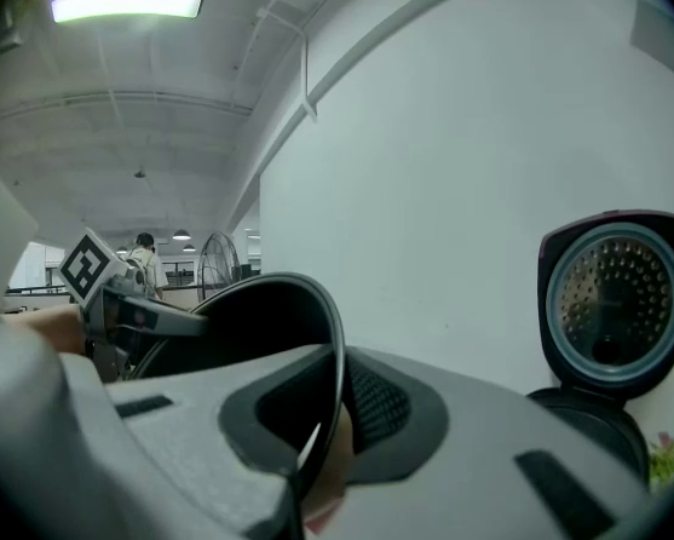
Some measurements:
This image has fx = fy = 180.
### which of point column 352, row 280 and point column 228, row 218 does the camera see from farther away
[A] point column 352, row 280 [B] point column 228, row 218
[B]

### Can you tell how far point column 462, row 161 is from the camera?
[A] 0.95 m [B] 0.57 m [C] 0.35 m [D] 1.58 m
[C]

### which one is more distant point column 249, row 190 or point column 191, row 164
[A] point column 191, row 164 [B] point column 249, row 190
[A]

